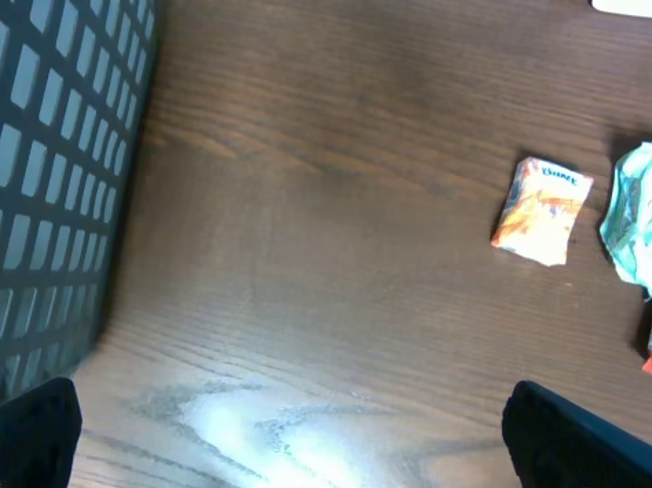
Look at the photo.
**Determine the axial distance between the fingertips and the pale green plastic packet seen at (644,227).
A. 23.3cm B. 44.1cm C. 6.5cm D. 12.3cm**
A

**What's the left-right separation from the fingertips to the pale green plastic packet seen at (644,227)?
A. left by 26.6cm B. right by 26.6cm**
B

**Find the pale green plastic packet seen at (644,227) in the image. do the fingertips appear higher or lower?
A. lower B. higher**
A

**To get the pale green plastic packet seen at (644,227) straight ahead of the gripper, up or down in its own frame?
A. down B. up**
A

